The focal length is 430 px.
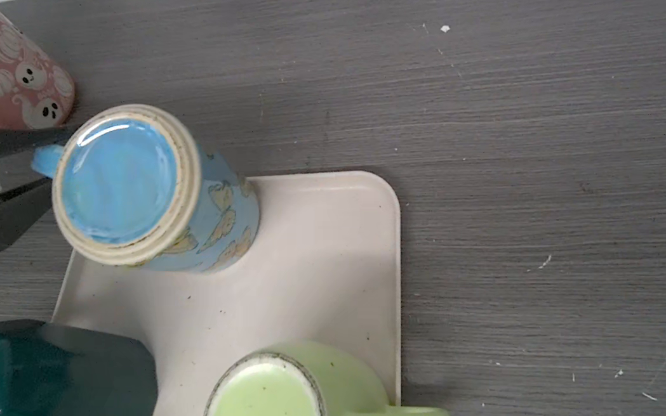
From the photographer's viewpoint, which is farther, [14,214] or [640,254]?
[640,254]

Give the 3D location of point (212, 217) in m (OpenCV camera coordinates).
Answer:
(-0.074, 0.005, 0.267)

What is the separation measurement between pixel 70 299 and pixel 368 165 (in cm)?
26.1

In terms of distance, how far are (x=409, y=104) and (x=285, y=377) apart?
9.43 inches

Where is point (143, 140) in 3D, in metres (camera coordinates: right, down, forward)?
(-0.105, -0.035, 0.243)

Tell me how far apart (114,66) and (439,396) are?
433mm

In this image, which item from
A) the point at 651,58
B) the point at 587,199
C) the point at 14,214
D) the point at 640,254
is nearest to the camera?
the point at 14,214

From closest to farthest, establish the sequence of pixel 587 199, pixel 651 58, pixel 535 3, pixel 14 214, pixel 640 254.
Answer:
pixel 14 214 < pixel 640 254 < pixel 587 199 < pixel 651 58 < pixel 535 3

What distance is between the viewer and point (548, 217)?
293mm

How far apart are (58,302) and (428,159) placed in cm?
31.0

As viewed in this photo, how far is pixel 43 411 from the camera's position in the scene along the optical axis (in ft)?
0.761

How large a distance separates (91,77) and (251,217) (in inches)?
10.82

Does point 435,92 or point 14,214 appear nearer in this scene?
point 14,214

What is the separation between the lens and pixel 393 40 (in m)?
0.387

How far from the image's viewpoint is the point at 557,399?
25.1 centimetres

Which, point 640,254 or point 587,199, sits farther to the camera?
point 587,199

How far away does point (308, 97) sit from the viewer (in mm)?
384

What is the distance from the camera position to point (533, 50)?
13.69 inches

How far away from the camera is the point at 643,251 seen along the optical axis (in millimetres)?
270

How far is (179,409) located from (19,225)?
0.152 m

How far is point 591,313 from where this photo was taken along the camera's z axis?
0.264 meters

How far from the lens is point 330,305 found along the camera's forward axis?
0.998 feet

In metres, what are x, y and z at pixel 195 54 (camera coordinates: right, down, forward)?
(-0.139, -0.146, 0.439)
